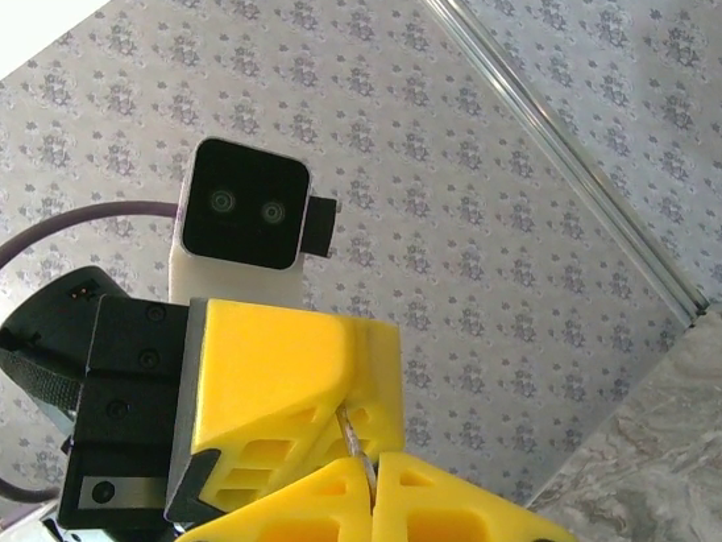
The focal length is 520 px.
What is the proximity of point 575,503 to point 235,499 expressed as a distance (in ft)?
2.136

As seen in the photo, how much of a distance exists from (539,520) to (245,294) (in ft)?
0.455

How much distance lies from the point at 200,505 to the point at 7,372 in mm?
158

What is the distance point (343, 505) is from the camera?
72mm

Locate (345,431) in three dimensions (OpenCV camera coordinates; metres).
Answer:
(-0.003, 0.034, 0.108)

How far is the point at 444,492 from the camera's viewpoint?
7.5cm

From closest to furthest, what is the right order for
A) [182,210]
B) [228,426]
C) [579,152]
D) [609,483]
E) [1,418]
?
[228,426]
[182,210]
[609,483]
[1,418]
[579,152]

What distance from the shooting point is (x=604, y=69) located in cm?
68.2

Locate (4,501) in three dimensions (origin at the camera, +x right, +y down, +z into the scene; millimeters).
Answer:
(-477, 308, 674)

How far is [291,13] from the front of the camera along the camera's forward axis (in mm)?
797

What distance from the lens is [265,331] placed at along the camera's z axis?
109mm

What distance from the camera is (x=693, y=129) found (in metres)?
0.634

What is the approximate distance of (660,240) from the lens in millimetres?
819

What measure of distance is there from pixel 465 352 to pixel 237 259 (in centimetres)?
65.5

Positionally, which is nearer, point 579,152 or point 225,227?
point 225,227

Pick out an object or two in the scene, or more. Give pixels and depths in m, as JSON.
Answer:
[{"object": "key", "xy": [352, 434], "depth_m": 0.108}]

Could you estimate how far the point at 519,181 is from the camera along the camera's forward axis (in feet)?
2.721

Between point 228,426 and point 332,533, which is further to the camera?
point 228,426
